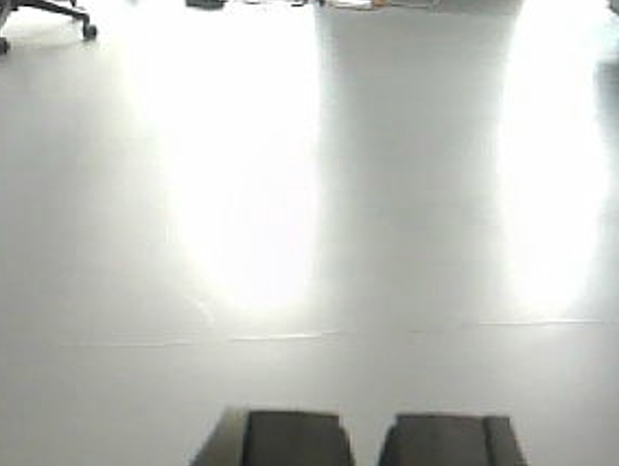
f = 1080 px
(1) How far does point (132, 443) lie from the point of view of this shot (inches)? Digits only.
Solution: 66.8
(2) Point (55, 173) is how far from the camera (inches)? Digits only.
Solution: 110.1
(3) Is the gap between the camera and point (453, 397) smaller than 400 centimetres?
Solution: yep
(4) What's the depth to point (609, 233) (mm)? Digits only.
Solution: 2405
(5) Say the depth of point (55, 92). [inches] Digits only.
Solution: 136.6
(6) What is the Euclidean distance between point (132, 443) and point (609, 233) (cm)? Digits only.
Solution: 122.5
